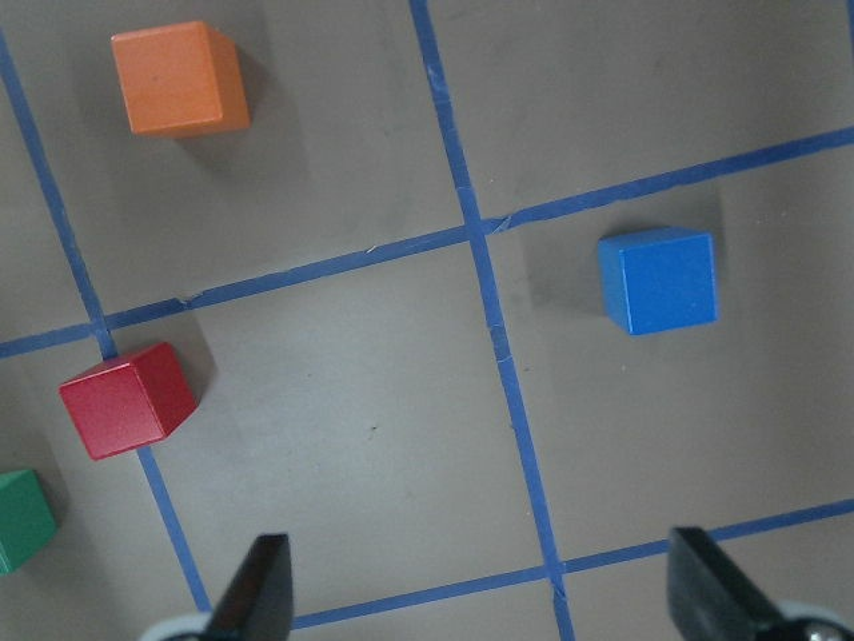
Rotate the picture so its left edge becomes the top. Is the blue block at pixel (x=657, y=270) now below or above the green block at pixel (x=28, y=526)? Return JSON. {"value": "below"}
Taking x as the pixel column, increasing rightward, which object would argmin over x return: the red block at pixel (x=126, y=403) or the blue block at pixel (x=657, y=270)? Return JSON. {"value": "the red block"}
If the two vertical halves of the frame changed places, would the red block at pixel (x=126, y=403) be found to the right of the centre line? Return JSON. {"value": "yes"}
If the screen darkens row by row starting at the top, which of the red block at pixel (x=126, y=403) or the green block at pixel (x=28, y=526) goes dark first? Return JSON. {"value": "the red block"}
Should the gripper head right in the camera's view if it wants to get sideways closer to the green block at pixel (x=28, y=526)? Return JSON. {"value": "no"}
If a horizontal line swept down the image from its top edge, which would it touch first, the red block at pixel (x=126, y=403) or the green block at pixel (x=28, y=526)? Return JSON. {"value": "the red block"}
